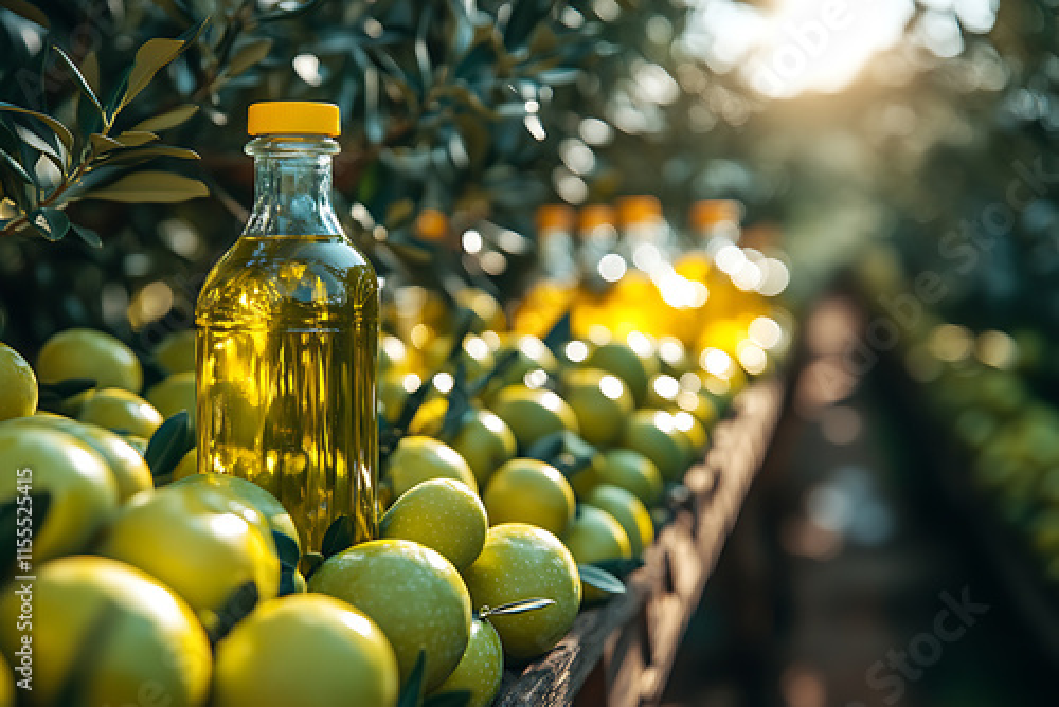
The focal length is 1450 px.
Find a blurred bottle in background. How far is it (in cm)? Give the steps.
Pixel: (549, 272)
Edge pixels: (539, 335), (564, 206)
Size in pixels = √((564 − 539)² + (335 − 206)²) = 131 px
True size ≈ 12.4 cm
Distance from the camera = focal length × true size / size in pixels = 1450 × 12.4 / 131 = 137.3 cm
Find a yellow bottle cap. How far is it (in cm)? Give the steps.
Pixel: (293, 119)
Edge pixels: (246, 119), (337, 119)
Size in pixels = 337 − 246 = 91 px
True size ≈ 3.6 cm
Distance from the camera = focal length × true size / size in pixels = 1450 × 3.6 / 91 = 57.4 cm
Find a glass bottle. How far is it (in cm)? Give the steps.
Pixel: (293, 335)
Edge pixels: (284, 102), (306, 547)
Size in pixels = √((306 − 284)² + (547 − 102)²) = 446 px
True size ≈ 18.6 cm
Distance from the camera = focal length × true size / size in pixels = 1450 × 18.6 / 446 = 60.5 cm
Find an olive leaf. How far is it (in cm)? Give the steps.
Pixel: (151, 189)
Edge pixels: (83, 197), (206, 187)
Size in pixels = √((206 − 83)² + (197 − 187)²) = 123 px
True size ≈ 5.5 cm
Distance from the camera = focal length × true size / size in pixels = 1450 × 5.5 / 123 = 64.8 cm
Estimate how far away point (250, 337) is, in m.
0.60
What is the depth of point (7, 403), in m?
0.58
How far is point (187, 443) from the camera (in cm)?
61.7
